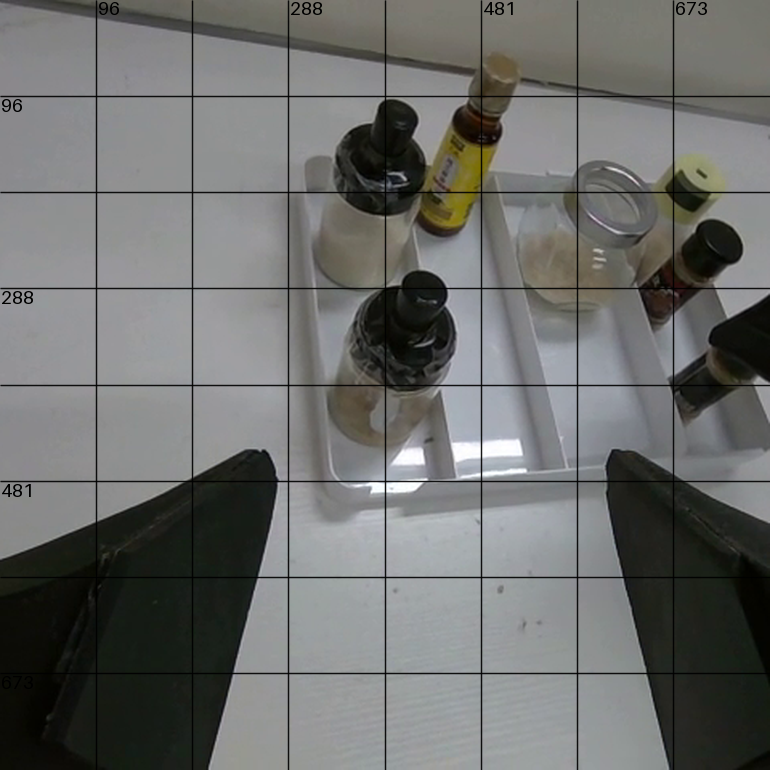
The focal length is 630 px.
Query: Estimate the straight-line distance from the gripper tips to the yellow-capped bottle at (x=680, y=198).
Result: Roughly 41.6 centimeters
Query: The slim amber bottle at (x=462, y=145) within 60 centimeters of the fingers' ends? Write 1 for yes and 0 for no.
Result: 1
